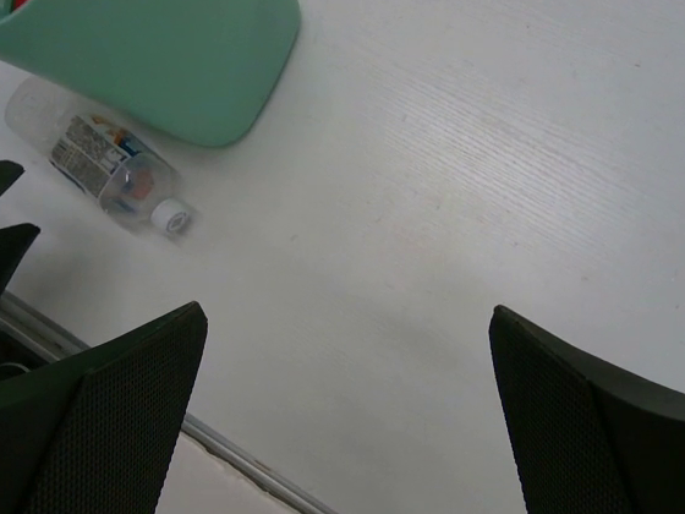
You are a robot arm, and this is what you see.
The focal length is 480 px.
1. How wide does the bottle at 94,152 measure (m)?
0.067 meters
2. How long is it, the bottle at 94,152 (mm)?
206 millimeters
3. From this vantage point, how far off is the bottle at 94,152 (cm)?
42.6 centimeters
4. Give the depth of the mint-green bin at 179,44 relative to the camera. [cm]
30.7 centimeters
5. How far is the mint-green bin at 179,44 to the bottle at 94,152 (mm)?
175 millimeters
